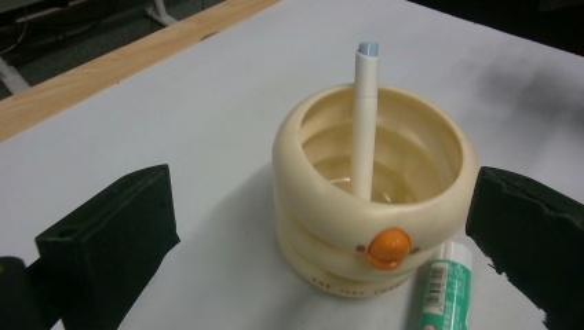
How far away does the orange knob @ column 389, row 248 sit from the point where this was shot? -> 11.8 centimeters from the camera.
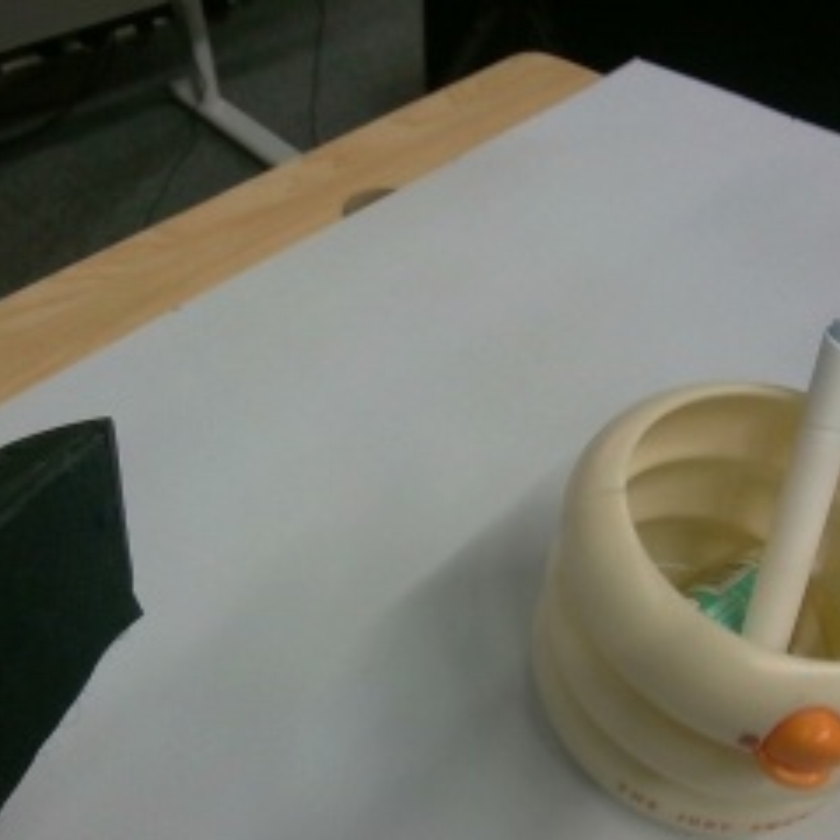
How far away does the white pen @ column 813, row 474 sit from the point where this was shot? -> 16.8 centimeters from the camera.
